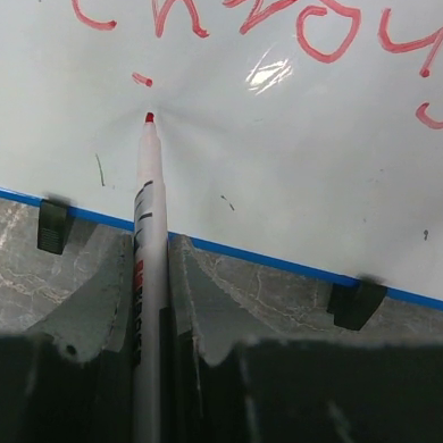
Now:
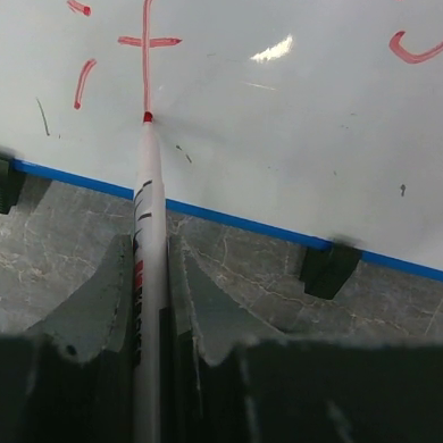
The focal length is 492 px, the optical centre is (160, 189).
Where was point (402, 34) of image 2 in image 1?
[427, 105]
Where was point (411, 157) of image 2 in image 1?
[434, 206]
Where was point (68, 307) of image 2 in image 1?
on the gripper
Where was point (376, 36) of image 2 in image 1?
[404, 106]
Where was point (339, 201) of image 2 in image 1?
[367, 243]
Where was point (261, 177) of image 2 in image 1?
[298, 222]
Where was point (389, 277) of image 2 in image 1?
[410, 309]
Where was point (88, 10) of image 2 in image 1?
[149, 82]
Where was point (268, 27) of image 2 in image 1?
[310, 98]
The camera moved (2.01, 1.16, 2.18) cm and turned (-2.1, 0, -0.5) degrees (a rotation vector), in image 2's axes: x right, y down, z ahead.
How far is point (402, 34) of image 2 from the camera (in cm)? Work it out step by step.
In image 1: (427, 105)
Lens distortion: small
With the camera's turn undone = (427, 105) rotated by (2.1, 0, 0.5) degrees = (430, 89)
Shift in y = 89 - 34 = 55 px
Pixels from centre = 89 - 189 = -100 px
Depth = (focal length * move down - pixels from centre * move ahead) / shift = (492 * 1.16 - (-100) * 2.18) / 55 = (570.72 - (-218)) / 55 = 788.72 / 55 = 14.3 cm
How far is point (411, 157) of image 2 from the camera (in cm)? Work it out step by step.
In image 1: (434, 206)
Lens distortion: small
With the camera's turn undone = (434, 206) rotated by (2.1, 0, 0.5) degrees = (434, 190)
Shift in y = 190 - 157 = 33 px
Pixels from centre = 190 - 189 = 1 px
Depth = (focal length * move down - pixels from centre * move ahead) / shift = (492 * 1.16 - 1 * 2.18) / 33 = (570.72 - 2.18) / 33 = 568.54 / 33 = 17.2 cm
